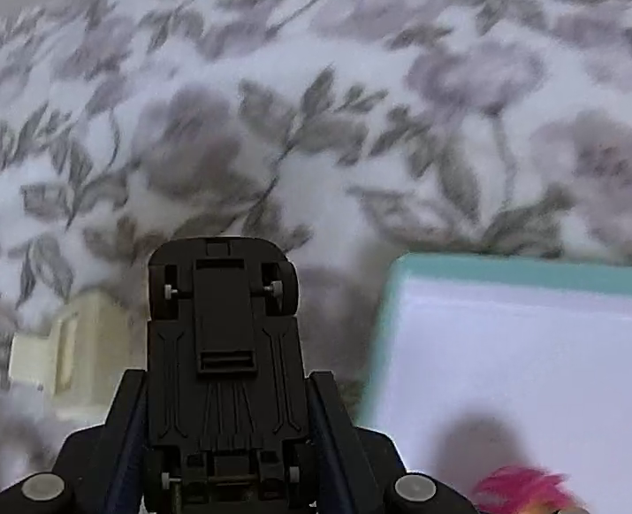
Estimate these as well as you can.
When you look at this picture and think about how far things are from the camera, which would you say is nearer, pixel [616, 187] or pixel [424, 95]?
pixel [616, 187]
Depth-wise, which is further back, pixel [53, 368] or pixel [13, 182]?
pixel [13, 182]
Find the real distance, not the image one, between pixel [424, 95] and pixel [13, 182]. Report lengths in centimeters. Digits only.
25.4
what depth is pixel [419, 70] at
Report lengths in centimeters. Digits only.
26.1
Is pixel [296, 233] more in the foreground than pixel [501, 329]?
No.
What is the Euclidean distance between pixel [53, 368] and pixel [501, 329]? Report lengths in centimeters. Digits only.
18.5
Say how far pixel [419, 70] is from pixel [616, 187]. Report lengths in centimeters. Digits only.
11.3
